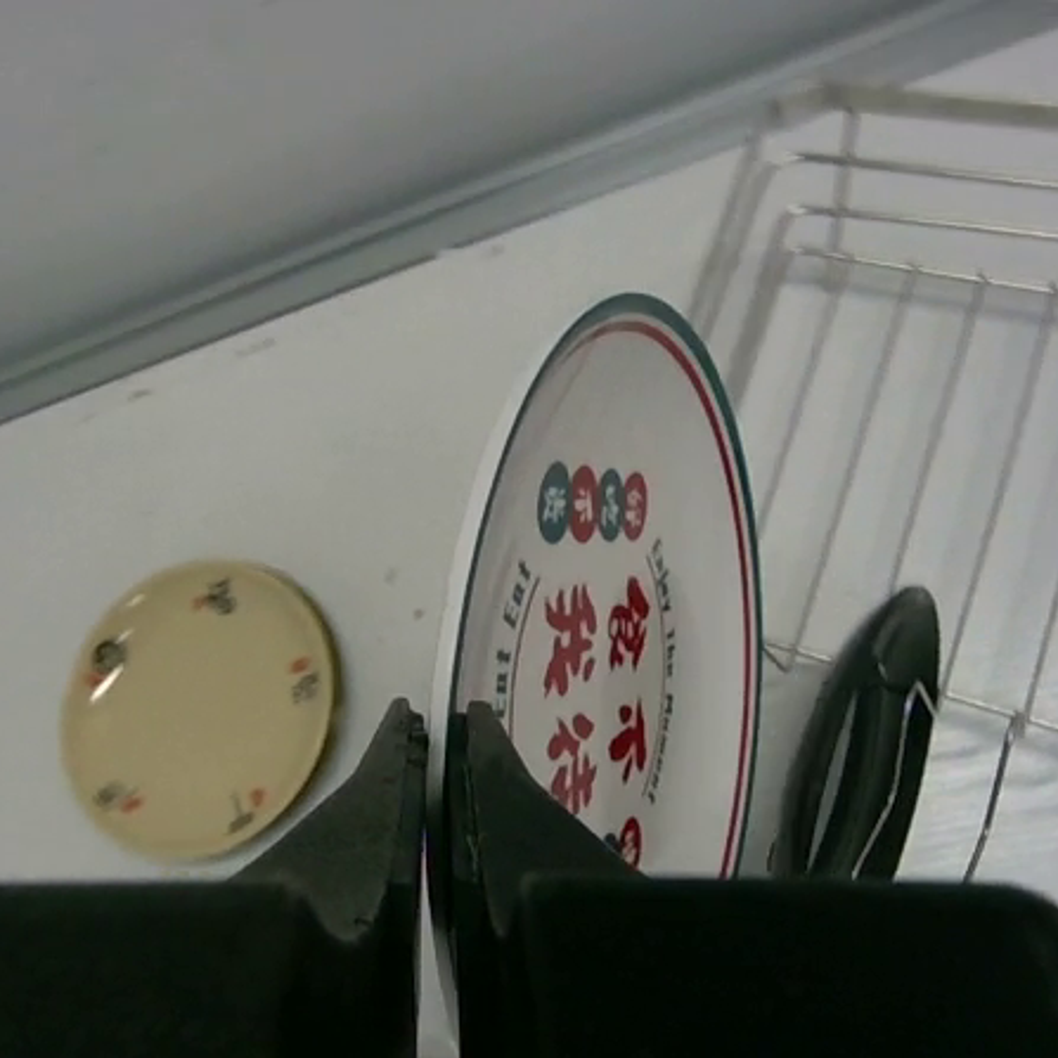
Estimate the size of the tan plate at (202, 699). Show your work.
Actual span ≈ 14.9 cm
Opposite edges: (104, 829), (293, 586)
Apparent span = √((293 − 104)² + (829 − 586)²) = 308 px
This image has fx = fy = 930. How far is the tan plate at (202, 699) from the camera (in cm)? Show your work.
Distance = focal length × actual span / apparent span = 930 × 14.9 / 308 = 45.0 cm
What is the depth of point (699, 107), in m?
0.503
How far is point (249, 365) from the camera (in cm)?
54.2
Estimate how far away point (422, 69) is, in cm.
48.6
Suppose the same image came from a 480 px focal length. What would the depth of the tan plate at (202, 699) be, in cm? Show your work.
Distance = focal length × actual span / apparent span = 480 × 14.9 / 308 = 23.2 cm
